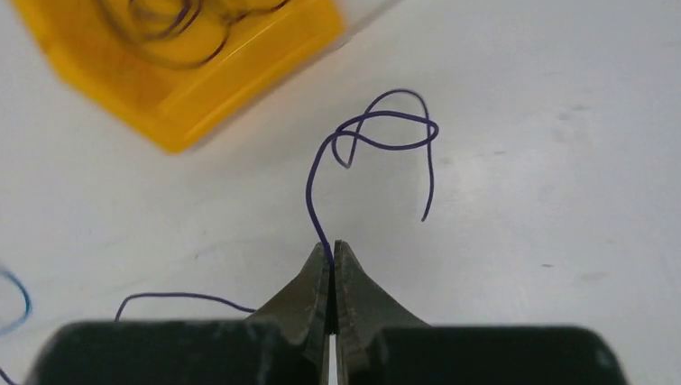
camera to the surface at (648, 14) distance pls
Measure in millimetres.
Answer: Roughly 220 mm.
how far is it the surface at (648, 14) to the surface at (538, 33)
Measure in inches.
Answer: approx 2.3 in
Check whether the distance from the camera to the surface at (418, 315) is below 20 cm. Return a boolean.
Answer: False
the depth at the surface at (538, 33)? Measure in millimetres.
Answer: Close to 227 mm.
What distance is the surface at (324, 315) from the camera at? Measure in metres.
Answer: Estimated at 0.082 m.
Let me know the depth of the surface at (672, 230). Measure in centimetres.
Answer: It's roughly 22.2 cm from the lens.
